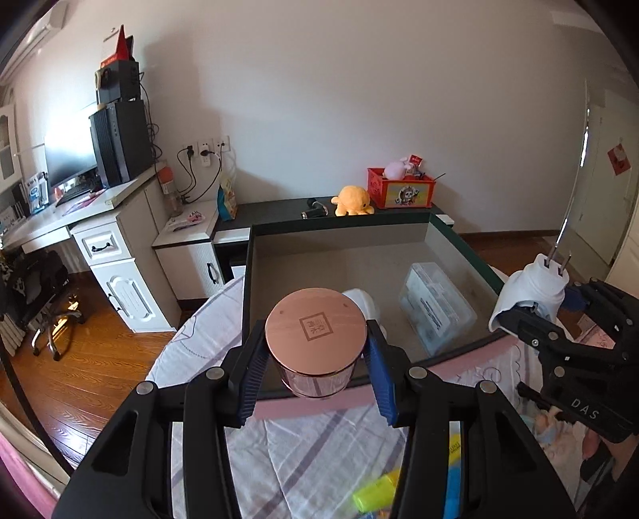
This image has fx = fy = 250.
[request] Camera-to-spot at (507, 262) range in centimetres? Tell me briefly.
[reply] 148cm or so.
[request] i need the depth for the spot at (378, 181)
(in centimetres) Tell me briefly.
[reply] Its depth is about 117cm.
[request] Does the spot at (501, 164) appear closer to the camera than the spot at (299, 424) in this picture? True or false?
[reply] false
[request] Range to the spot at (462, 97) in centimetres? Tell me briefly.
[reply] Roughly 106cm.
[request] What's the camera's distance to the spot at (294, 197) in centimetres? Tell me briefly.
[reply] 132cm or so.
[request] i need the depth for the spot at (490, 300)
(in centimetres) Tell me briefly.
[reply] The spot at (490, 300) sits about 23cm away.
[request] How far is the spot at (507, 262) located from the spot at (501, 164) in centimetres? Tell me briefly.
[reply] I'd say 76cm.
[request] What distance separates the spot at (299, 424) from the spot at (490, 300) in centimetres? Tell me briefly.
[reply] 25cm
